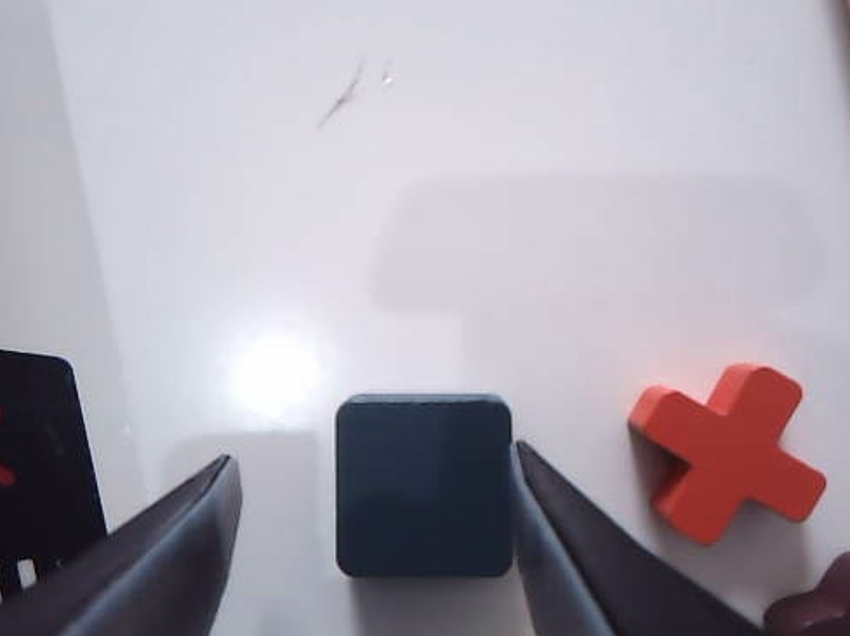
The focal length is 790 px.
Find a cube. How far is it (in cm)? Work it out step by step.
Pixel: (425, 483)
Edges: (424, 395), (424, 577)
Apparent span = 577 - 395 = 182 px
Real span ~ 3.4 cm
Depth = focal length * real span / apparent span = 790 * 3.4 / 182 = 14.8 cm
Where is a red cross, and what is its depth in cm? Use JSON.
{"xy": [729, 450], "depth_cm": 14.9}
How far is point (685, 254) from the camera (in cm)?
16.1
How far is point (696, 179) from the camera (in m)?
0.160
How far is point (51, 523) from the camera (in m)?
0.209
